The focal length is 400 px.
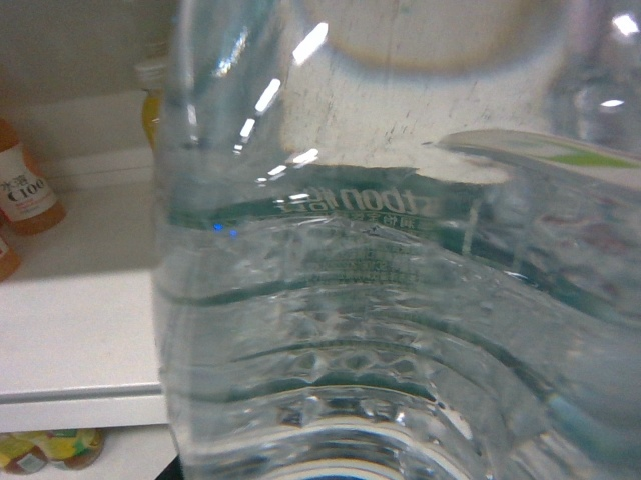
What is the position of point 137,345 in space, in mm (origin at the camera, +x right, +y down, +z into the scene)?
(-166, 84, 348)

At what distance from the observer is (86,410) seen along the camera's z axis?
32.0 cm

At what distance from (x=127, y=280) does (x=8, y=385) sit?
133 mm

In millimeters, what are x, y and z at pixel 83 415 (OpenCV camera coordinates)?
(-198, 135, 323)

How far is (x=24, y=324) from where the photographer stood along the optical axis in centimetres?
38.8

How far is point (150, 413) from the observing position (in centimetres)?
31.7

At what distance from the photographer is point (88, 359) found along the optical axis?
34.3 cm

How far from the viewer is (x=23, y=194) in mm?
477

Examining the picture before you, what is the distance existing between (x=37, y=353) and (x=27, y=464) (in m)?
0.32

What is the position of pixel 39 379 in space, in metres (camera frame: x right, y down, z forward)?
(-0.241, 0.109, 0.333)

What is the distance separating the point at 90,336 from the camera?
365 millimetres

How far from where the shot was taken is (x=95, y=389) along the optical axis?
320 millimetres

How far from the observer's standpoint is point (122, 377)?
0.32 meters

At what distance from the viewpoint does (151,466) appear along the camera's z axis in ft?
1.87
